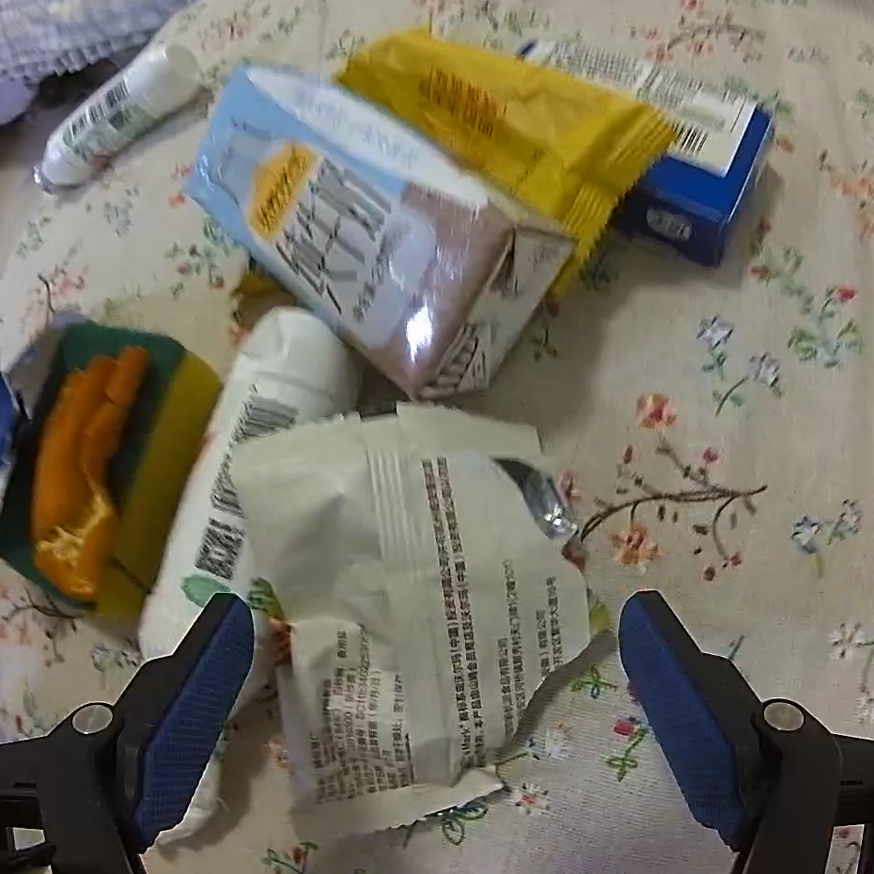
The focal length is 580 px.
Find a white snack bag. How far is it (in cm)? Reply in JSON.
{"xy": [426, 595], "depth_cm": 11.9}
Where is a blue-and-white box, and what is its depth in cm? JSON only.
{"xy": [687, 201], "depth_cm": 13.5}
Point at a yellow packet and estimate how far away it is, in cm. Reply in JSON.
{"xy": [567, 146], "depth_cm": 13.3}
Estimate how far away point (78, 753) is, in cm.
6.2
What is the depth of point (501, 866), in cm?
11.8
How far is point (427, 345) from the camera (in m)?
0.126
